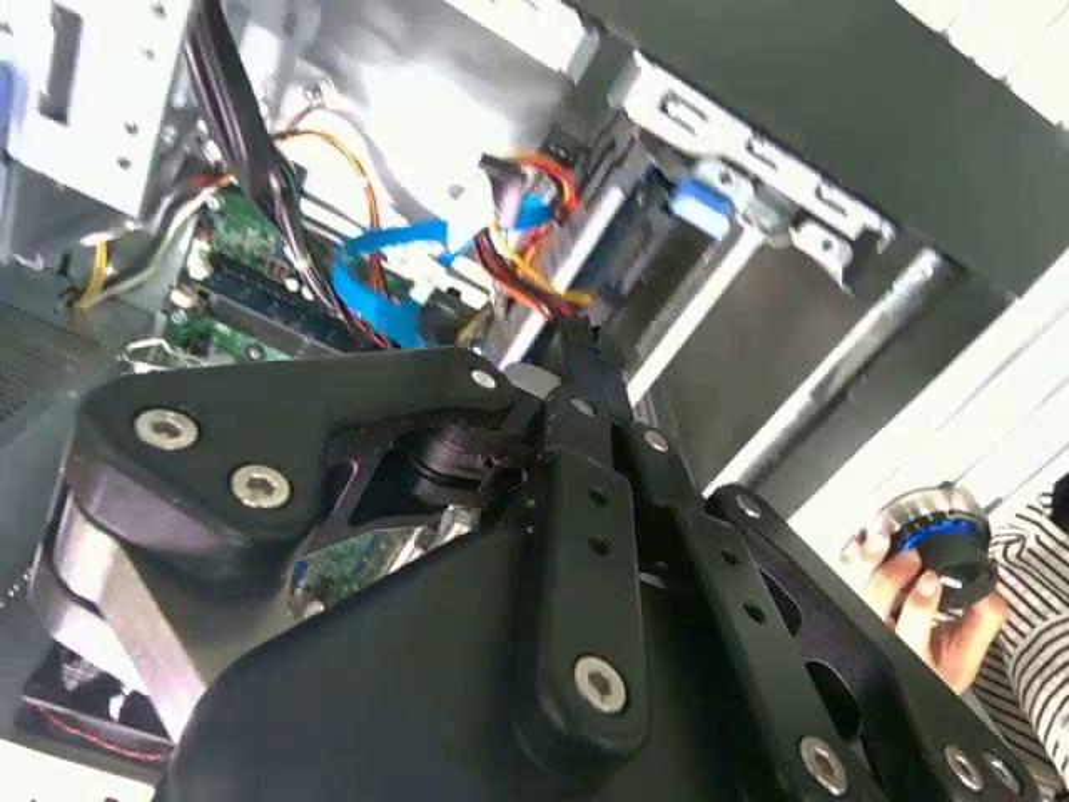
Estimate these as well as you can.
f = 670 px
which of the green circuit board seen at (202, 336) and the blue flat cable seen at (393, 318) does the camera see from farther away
the green circuit board
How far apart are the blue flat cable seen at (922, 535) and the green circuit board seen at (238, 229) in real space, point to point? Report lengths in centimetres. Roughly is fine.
44 cm
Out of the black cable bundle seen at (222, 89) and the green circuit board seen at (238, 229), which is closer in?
the black cable bundle
